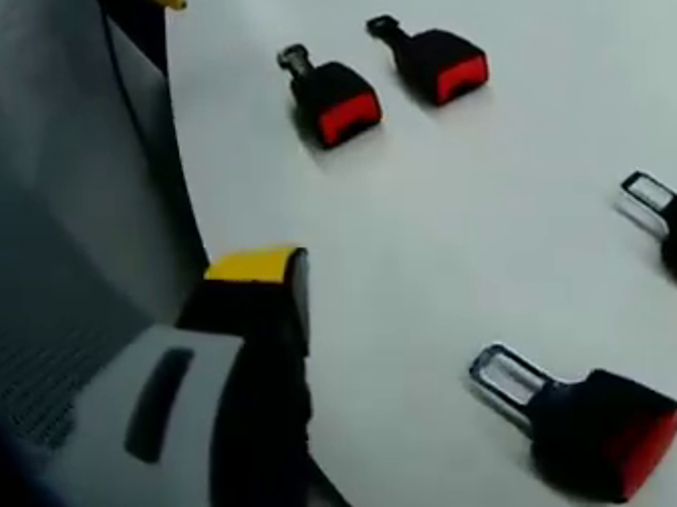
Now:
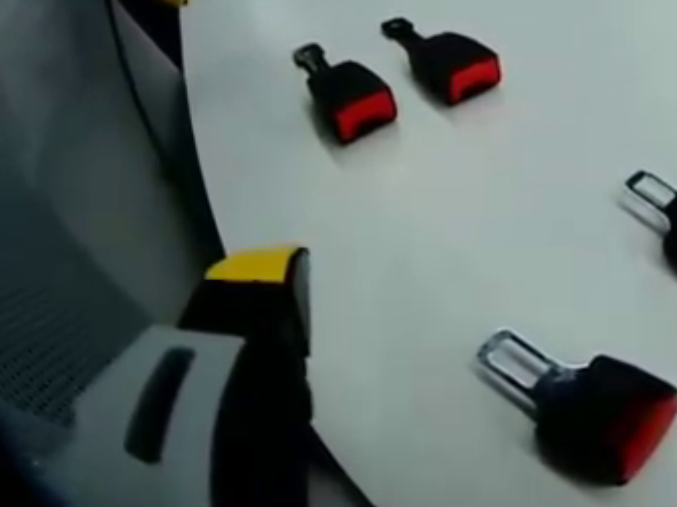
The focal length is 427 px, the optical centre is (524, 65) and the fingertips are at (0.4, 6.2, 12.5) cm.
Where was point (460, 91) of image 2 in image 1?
[447, 91]
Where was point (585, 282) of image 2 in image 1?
[580, 291]
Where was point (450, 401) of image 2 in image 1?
[442, 417]
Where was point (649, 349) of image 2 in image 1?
[649, 360]
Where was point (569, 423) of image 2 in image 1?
[566, 440]
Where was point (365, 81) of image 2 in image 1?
[349, 82]
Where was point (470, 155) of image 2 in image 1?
[459, 157]
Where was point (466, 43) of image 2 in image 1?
[453, 40]
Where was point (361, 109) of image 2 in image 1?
[345, 112]
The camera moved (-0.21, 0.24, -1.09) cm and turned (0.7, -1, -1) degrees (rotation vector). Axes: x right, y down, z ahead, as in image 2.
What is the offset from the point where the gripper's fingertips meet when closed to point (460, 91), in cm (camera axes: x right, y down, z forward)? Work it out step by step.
Same point in image 1: (447, 91)
Lens distortion: small
With the camera's turn undone = (447, 91) rotated by (-0.7, 1, 1) degrees = (454, 95)
Shift in x = 454 - 460 = -6 px, too small to triangulate
Estimated depth ≈ 31.4 cm
Right of the camera = (x - centre x) · depth / focal length = (460 - 524) · 31.4 / 427 = -4.7 cm
Down from the camera = (y - centre y) · depth / focal length = (91 - 65) · 31.4 / 427 = 1.9 cm
From the fingertips = (right, down, depth) - fingertips = (-4.7, 1.9, 31.4) - (0.4, 6.2, 12.5) = (-5.1, -4.3, 18.9) cm
Between the fingers? no
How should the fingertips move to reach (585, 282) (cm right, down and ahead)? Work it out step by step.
Same point in image 1: (580, 291)
Lens distortion: too large to triangulate
Estimated depth ≈ 20.0 cm
Right of the camera ≈ 3.2 cm
Down from the camera ≈ 11.3 cm
From the fingertips = (right, down, depth) - fingertips = (3.2, 11.3, 20.0) - (0.4, 6.2, 12.5) = (2.8, 5.1, 7.5) cm
Between the fingers? no
